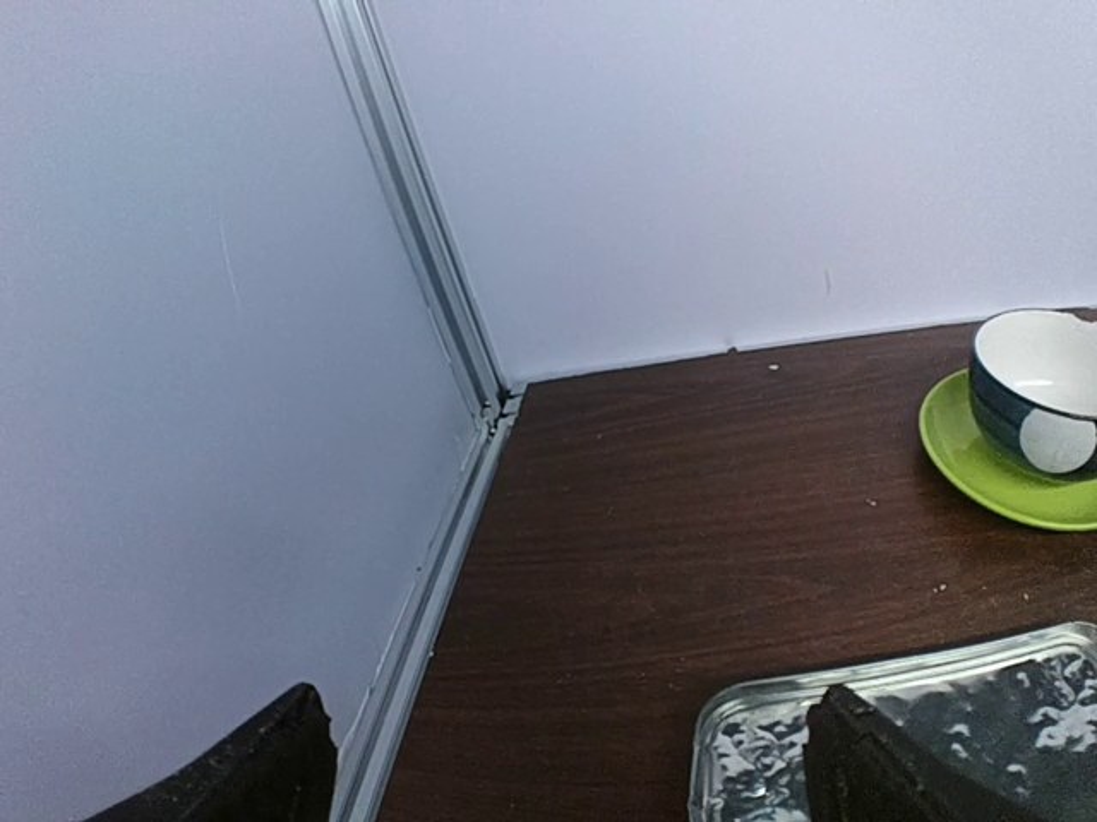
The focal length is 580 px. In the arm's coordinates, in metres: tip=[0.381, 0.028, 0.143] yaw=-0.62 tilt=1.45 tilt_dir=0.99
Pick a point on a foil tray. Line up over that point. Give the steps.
Foil tray: pixel (1003, 709)
Going straight down, the gripper lands: below the image
Offset right in the image ≈ 0.144 m
Offset up in the image ≈ 0.032 m
Image right, in the arm's axes = (cos(yaw), sin(yaw)) = (cos(-0.62), sin(-0.62)) = (0.814, -0.581)
Image up, in the arm's axes = (-sin(yaw), cos(yaw)) = (0.581, 0.814)
Move = offset right * image right + offset up * image up = 0.144 * (0.814, -0.581) + 0.032 * (0.581, 0.814) = (0.136, -0.058) m
Goal = tip + move = (0.381, 0.028) + (0.136, -0.058) = (0.517, -0.030) m
Distance to move = sqrt(0.136^2 + (-0.058)^2) = 0.148 m
Lined up before moving (within 0.02 m)? 0.148 >= 0.02, so no
